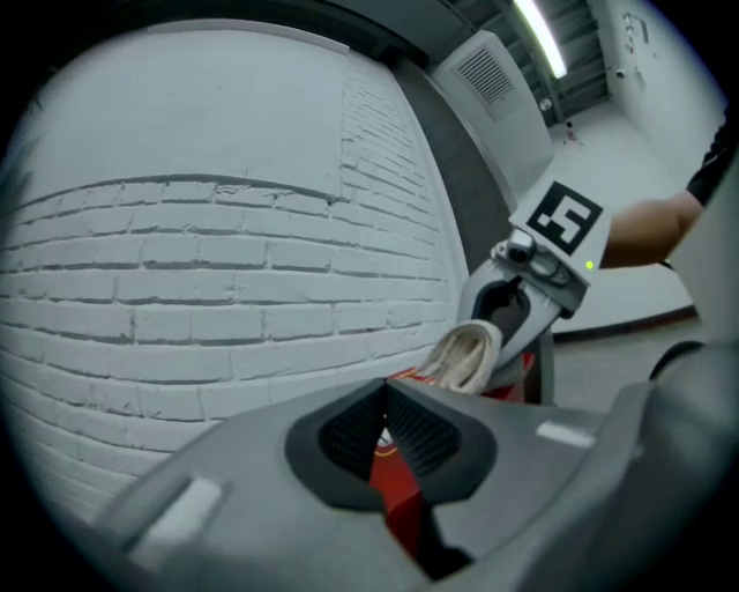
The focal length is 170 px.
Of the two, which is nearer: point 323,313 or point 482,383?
point 482,383

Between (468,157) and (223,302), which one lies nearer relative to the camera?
(223,302)

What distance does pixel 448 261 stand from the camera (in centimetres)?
58.1

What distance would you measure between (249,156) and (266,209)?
0.155 m

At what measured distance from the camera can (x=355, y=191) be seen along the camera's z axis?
42.0cm

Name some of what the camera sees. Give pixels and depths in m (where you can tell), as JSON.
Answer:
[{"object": "cloth", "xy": [468, 357], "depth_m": 0.119}, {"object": "box", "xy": [398, 510]}]

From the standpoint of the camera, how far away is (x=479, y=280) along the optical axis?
0.172 metres

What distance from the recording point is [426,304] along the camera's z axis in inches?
18.87

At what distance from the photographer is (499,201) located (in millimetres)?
463

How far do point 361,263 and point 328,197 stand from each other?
176 millimetres

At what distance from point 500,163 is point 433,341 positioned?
2.887 meters

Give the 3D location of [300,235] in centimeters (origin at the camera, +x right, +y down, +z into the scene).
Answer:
(-14.8, -11.7, 32.4)

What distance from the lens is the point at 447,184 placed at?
2.053 feet

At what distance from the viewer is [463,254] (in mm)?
583

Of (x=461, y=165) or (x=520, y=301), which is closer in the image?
(x=520, y=301)

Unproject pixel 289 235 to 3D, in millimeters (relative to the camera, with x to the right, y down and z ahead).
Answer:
(-167, -114, 311)

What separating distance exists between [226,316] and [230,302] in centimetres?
2.3

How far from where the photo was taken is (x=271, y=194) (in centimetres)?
30.1
